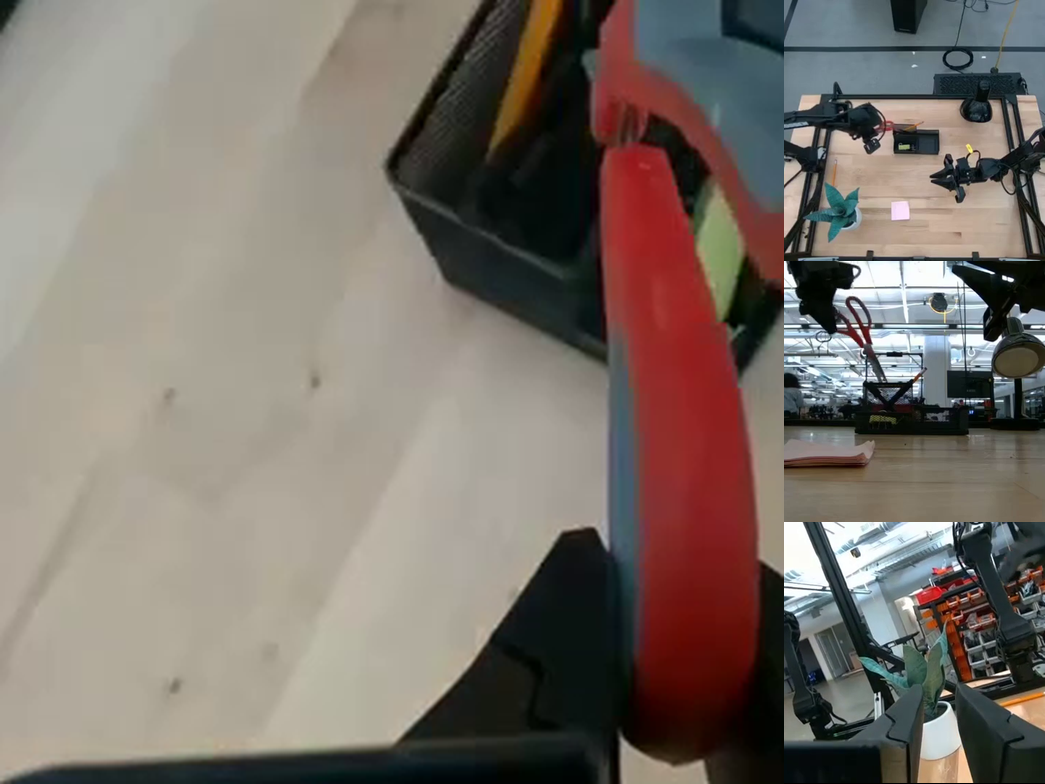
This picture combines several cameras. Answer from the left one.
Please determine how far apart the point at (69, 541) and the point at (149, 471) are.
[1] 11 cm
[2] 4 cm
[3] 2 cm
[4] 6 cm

[2]

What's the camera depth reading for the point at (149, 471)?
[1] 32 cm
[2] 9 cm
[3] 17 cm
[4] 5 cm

[1]

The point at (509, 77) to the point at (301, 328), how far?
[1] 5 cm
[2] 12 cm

[2]

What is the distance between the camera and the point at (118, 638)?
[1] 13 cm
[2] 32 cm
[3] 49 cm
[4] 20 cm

[2]

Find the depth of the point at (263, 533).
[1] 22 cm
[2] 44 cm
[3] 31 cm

[3]

